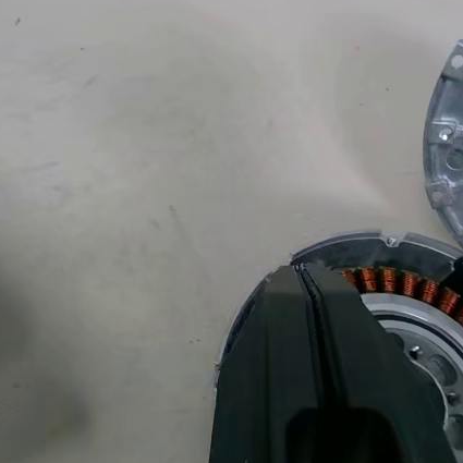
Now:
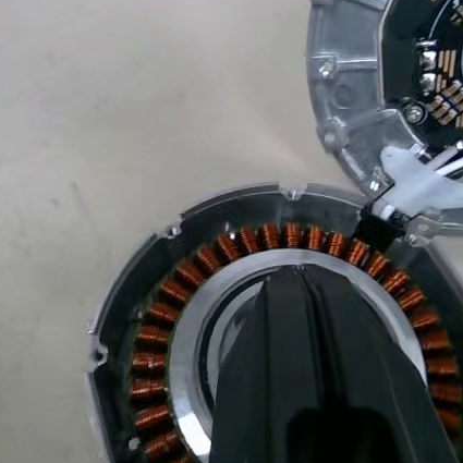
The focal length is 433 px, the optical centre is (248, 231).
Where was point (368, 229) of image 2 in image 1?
[461, 280]
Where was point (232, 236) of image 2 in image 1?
hidden
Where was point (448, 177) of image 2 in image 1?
out of view
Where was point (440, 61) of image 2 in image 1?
out of view
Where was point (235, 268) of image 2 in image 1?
hidden
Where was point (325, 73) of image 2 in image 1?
[444, 138]
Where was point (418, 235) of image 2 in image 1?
out of view
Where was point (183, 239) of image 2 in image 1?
hidden
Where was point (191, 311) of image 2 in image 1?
hidden
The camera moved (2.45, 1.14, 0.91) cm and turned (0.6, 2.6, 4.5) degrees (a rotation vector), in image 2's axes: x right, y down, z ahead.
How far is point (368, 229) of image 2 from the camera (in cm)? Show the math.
Match in image 1: (461, 280)
Lens distortion: small
Without the rotation = (461, 280) rotated by (-0.6, -2.6, -4.5) degrees = (441, 268)
Disparity in x = 441 - 368 = 73 px
Pixels from centre = 441 - 248 = 193 px
Depth = (focal length · move right - pixels from centre · move ahead) / disparity = (433 · 2.45 - 193 · 0.91) / 73 = (1060.85 - 175.63) / 73 = 885.22 / 73 = 12.1 cm
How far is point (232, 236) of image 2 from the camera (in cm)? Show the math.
Match in image 1: hidden, so can't triangulate
Depth ≈ 11.7 cm
